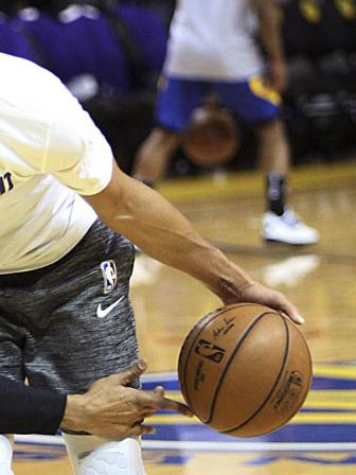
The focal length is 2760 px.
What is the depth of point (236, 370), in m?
6.086
